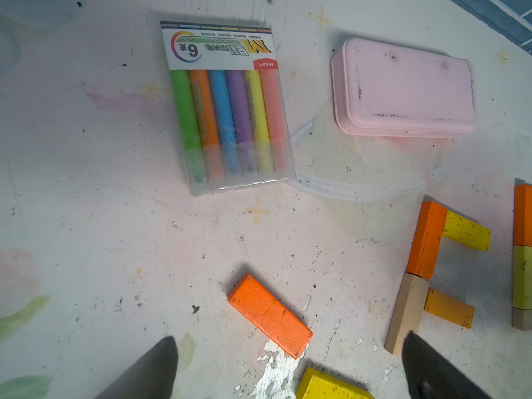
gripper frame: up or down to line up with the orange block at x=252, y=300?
Down
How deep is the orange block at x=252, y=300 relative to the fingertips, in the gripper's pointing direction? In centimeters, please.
8.9 cm
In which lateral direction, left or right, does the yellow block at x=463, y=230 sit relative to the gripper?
Right
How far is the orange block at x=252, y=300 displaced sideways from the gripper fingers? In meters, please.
Left: 0.034 m
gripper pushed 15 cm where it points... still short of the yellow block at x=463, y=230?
Yep
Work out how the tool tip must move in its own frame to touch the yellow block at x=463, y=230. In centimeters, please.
Right: 23.1 cm, down: 7.4 cm and forward: 19.5 cm
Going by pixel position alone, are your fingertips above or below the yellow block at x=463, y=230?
Below
